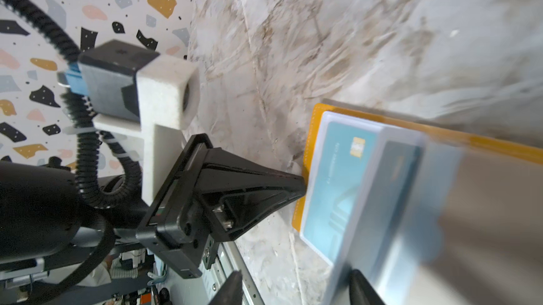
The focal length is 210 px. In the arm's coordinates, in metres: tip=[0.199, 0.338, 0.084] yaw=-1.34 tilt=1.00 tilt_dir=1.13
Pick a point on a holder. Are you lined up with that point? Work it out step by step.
Holder: pixel (519, 154)
Going straight down, the gripper lands at: (371, 250)
Error right in the image: about 0.069 m
Error up in the image: about 0.052 m
Image right, in the arm's axes = (cos(yaw), sin(yaw)) = (cos(-1.34), sin(-1.34)) = (0.229, -0.973)
Image up, in the arm's axes = (-sin(yaw), cos(yaw)) = (0.973, 0.229)
Move = error right * image right + error up * image up = 0.069 * (0.229, -0.973) + 0.052 * (0.973, 0.229) = (0.066, -0.055) m
New position = tip + move = (0.199, 0.338) + (0.066, -0.055) = (0.265, 0.283) m
Length of the move = sqrt(0.066^2 + (-0.055)^2) = 0.086 m
Lined up (within 0.02 m)? 0.086 >= 0.02, so no
